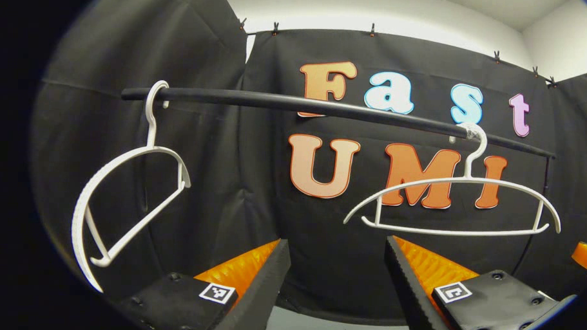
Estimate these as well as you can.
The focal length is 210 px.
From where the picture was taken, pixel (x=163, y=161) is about 59.9 cm away.
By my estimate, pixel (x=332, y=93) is 85.8 cm from the camera.
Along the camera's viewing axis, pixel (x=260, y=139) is 100.9 cm out.
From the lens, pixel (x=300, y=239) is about 96.5 cm away.
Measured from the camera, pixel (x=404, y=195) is 76.3 cm away.
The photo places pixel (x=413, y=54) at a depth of 73.0 cm.
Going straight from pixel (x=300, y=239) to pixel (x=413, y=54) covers 118.2 cm.
